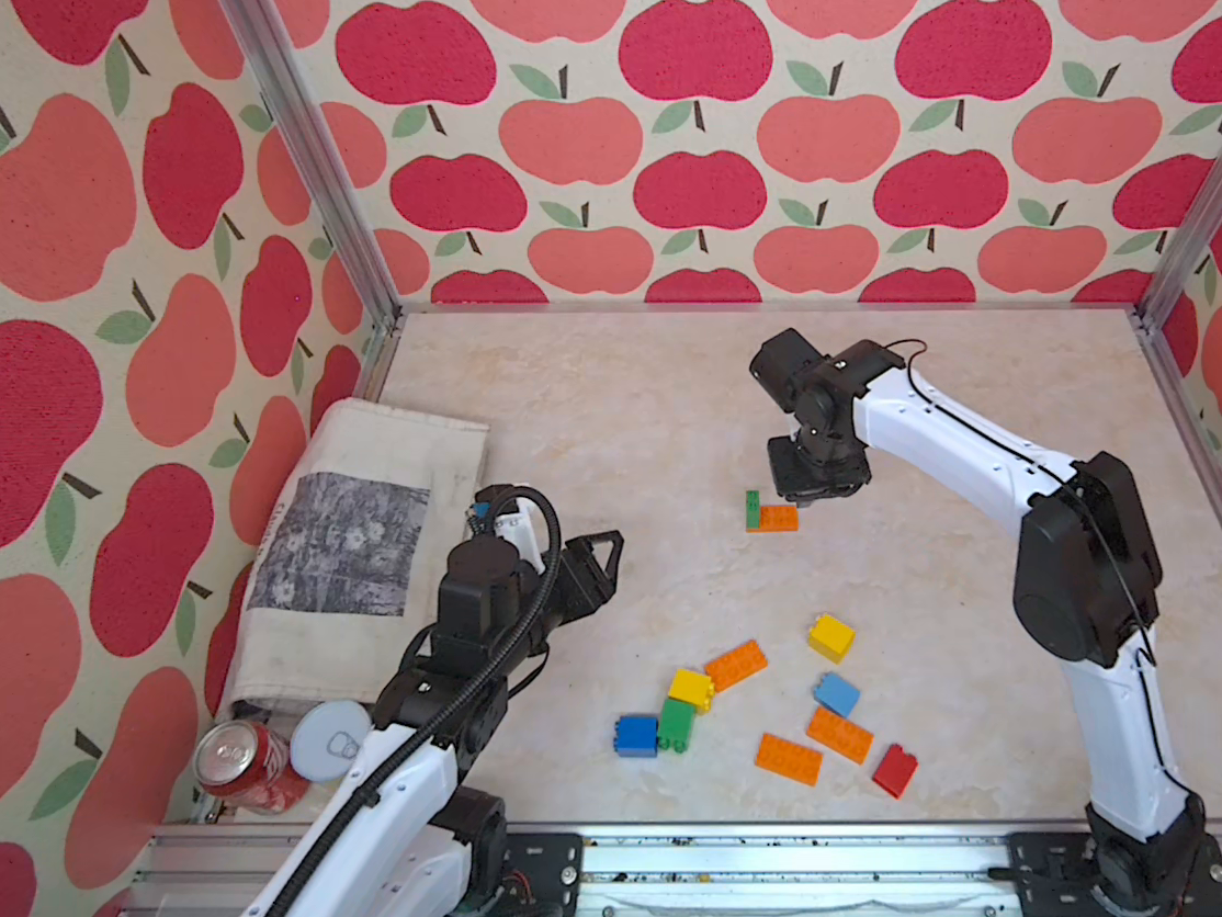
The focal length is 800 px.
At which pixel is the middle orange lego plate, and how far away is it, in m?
(828, 728), 0.834 m
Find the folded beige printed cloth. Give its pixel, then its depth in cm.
(363, 524), 92.7 cm
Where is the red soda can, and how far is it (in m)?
(264, 763), 0.730 m
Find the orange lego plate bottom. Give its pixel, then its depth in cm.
(791, 762), 81.2 cm
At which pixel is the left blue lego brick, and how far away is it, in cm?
(634, 737), 81.3 cm
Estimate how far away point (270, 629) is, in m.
0.85
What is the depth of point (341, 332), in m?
1.17
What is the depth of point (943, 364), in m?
1.17
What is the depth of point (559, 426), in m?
1.11
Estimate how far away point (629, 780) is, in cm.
81.2
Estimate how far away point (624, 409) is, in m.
1.12
